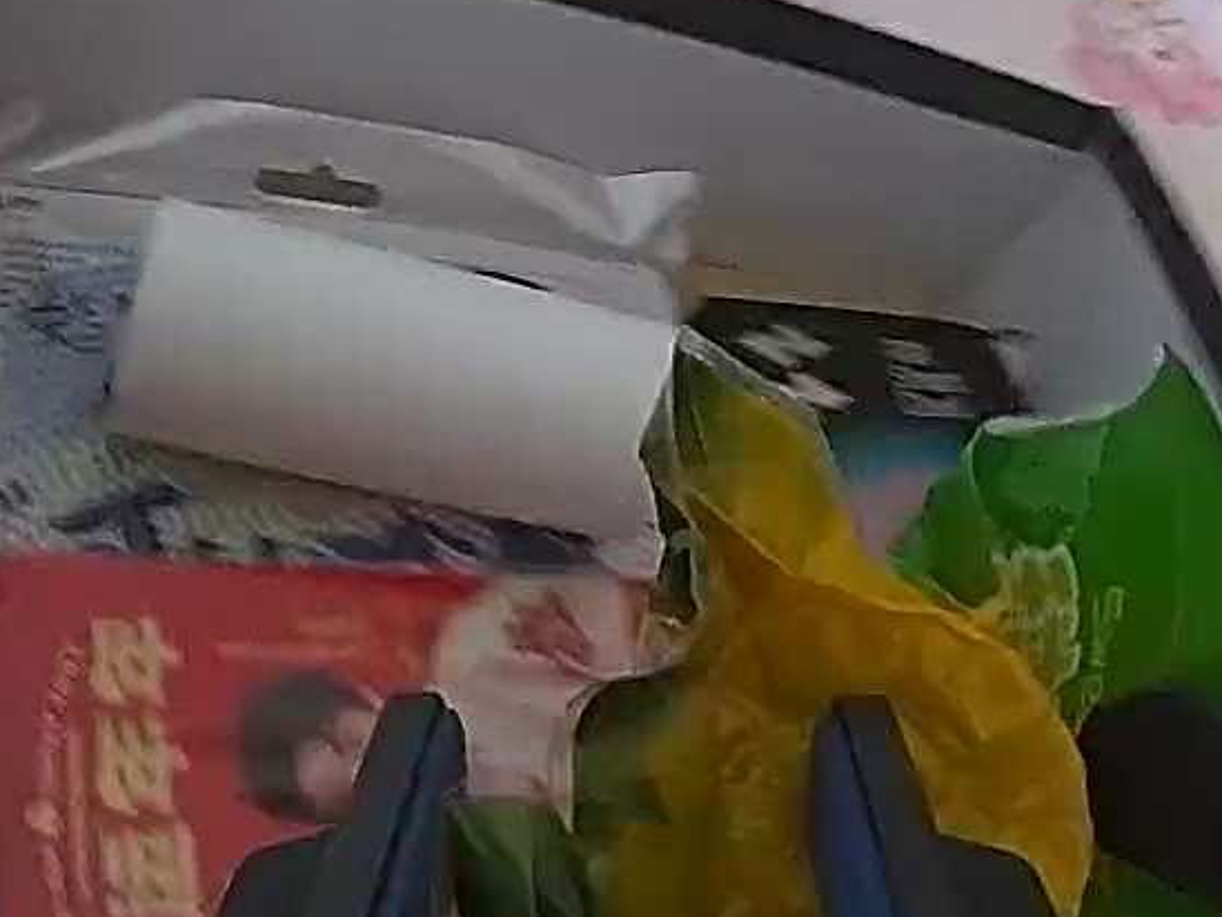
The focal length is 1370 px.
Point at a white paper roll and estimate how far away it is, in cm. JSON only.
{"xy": [283, 348], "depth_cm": 22.7}
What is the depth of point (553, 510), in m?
0.250
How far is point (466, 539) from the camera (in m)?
0.253
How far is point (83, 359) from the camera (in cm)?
24.2
